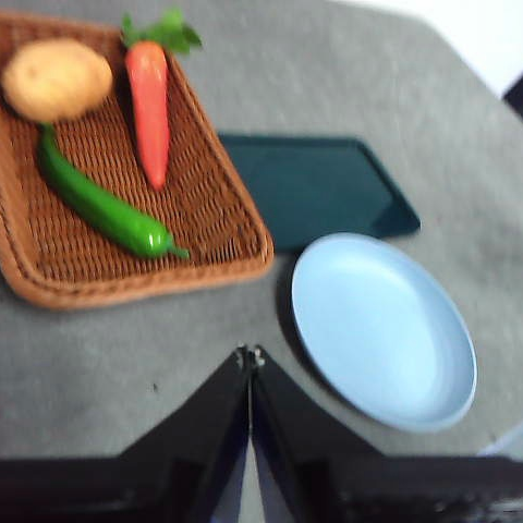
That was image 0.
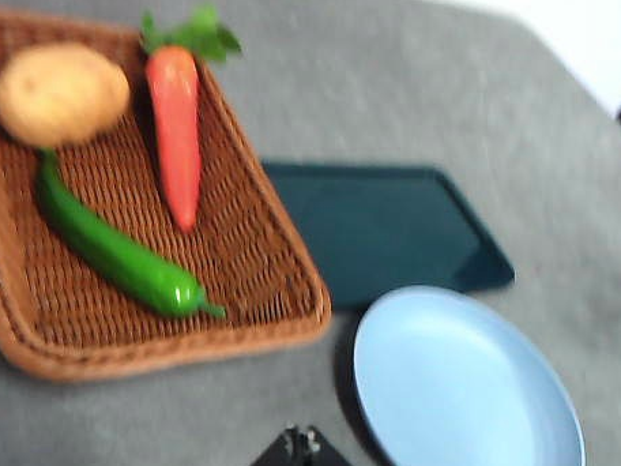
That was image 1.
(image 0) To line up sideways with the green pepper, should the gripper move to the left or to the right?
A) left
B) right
A) left

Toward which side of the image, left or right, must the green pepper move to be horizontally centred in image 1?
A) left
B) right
B) right

